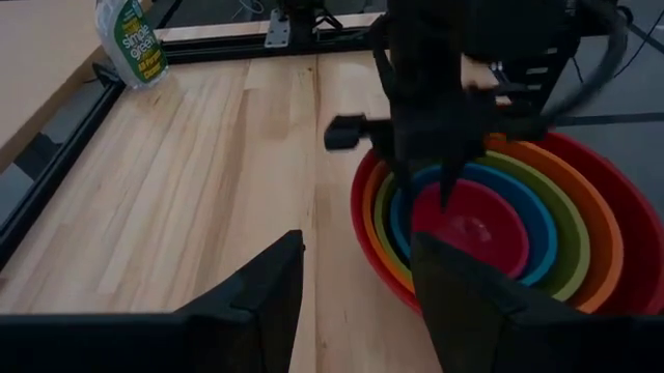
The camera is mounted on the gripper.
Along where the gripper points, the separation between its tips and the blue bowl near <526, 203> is 0.228 m.
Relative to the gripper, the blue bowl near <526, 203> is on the right.
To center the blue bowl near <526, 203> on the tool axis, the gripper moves 0.190 m to the right and 0.078 m down.
